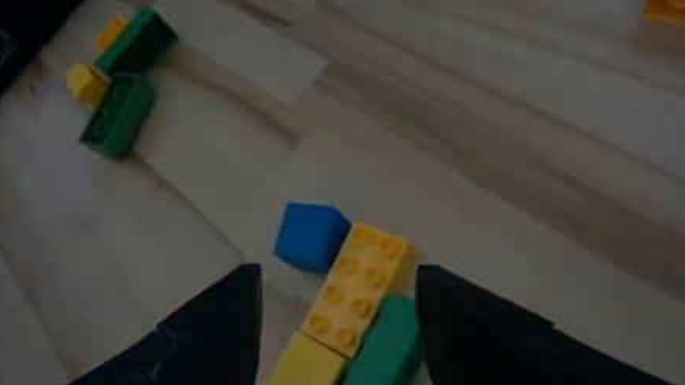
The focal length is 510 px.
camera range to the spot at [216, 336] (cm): 7.0
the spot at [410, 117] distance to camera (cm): 30.4
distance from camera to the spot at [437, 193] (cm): 28.0
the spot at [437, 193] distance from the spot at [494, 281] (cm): 5.6
